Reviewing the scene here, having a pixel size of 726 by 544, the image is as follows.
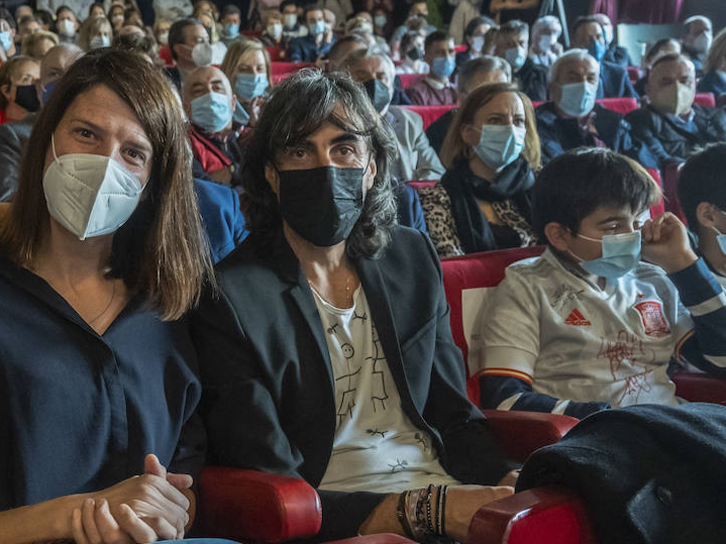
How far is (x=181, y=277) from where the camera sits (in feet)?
4.59

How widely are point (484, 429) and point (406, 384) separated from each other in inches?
6.6

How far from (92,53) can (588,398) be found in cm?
120

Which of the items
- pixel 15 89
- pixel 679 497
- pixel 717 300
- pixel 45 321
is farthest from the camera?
pixel 15 89

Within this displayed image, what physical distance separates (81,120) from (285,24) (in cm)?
1102

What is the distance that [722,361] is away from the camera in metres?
2.02

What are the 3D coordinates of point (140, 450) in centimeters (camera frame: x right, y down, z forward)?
(-33, 27, 129)

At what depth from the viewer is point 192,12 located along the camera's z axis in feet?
40.3

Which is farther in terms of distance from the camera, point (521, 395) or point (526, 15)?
point (526, 15)

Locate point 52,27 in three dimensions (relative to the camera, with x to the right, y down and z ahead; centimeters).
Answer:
(-410, -323, 1156)

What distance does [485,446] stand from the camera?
1.58 m

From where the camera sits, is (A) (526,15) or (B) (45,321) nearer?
(B) (45,321)

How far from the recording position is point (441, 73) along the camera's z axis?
261 inches

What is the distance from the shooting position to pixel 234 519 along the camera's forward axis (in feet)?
4.22

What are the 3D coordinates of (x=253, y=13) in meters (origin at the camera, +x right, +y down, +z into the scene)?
(-1.83, -4.27, 14.95)

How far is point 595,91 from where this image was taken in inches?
168

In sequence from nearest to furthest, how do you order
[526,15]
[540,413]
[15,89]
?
[540,413] → [15,89] → [526,15]

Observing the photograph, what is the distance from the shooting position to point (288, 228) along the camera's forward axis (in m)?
1.62

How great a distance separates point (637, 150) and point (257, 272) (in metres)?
3.33

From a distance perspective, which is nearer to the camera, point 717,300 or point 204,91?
point 717,300

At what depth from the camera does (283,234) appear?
1.60 metres

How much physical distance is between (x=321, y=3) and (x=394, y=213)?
497 inches

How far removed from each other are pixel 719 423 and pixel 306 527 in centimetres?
53
